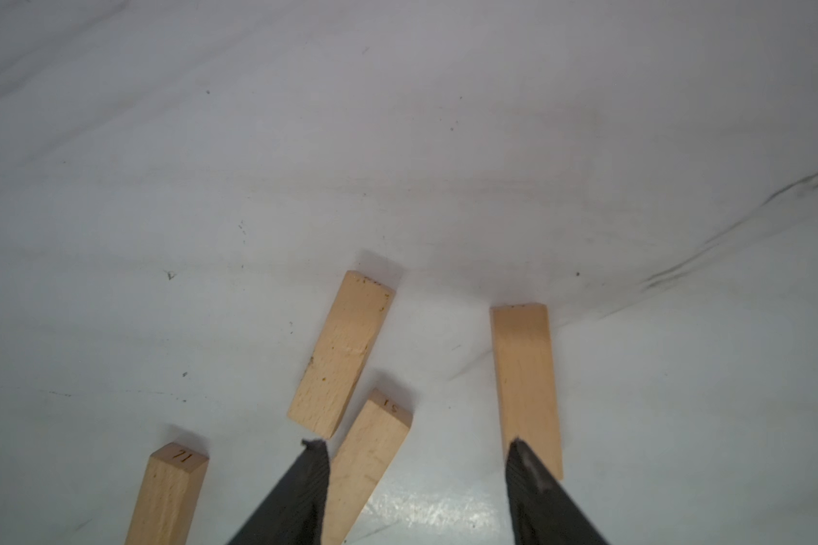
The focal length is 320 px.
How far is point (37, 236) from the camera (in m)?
0.19
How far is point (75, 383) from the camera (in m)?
0.19
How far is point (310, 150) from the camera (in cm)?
17.4
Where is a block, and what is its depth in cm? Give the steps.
Position in the image: (360, 306)
Edges: (308, 428), (372, 280)
Span in the image = sqrt((372 - 308)^2 + (428 - 280)^2) = 161 px
Physical span: about 7.6 cm
Depth = focal length * physical span / span in the image = 320 * 7.6 / 161 = 15.1 cm
